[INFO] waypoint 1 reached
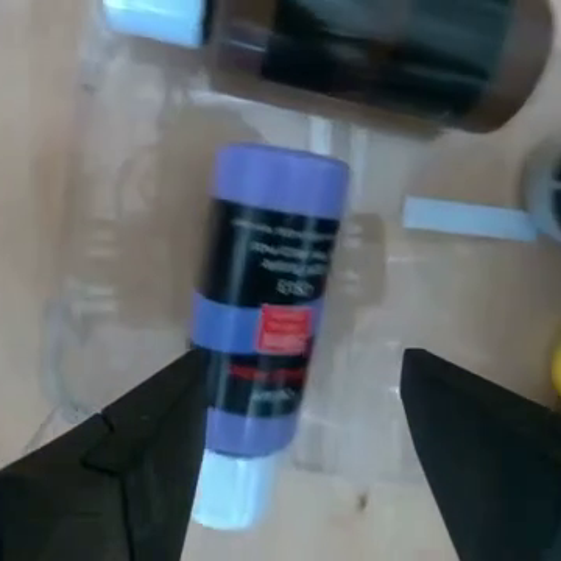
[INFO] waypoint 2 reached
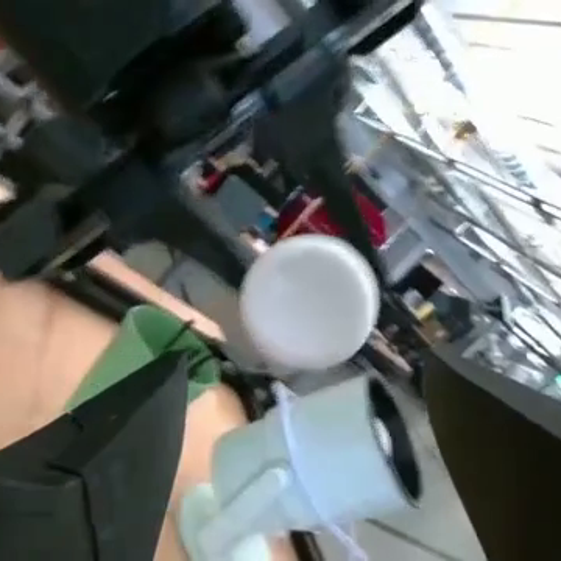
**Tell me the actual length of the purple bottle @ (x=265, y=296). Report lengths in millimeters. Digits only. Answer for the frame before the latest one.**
99

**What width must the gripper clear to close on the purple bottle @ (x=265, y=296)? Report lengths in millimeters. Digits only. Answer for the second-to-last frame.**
30

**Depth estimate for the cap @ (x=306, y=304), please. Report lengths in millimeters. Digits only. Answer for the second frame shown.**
117

